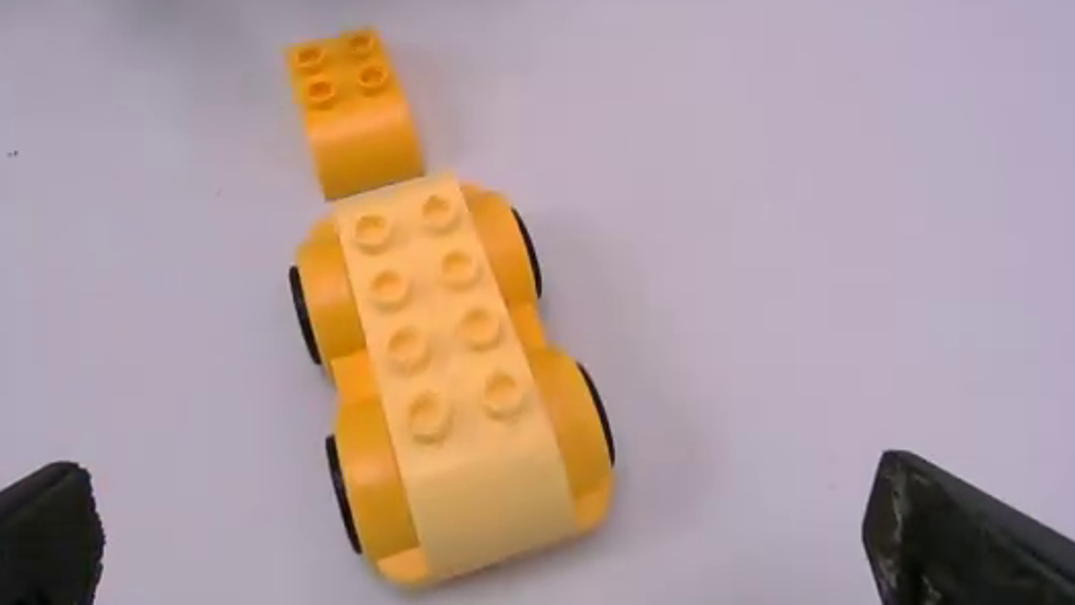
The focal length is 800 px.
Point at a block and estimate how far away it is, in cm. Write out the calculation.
Pixel: (353, 111)
Edges: (304, 126), (405, 96)
Apparent size = √((405 − 304)² + (126 − 96)²) = 105 px
Real size ≈ 3.1 cm
Depth = focal length × real size / apparent size = 800 × 3.1 / 105 = 23.6 cm
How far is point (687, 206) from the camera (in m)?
0.240
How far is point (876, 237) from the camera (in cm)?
23.2
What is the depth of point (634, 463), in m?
0.195
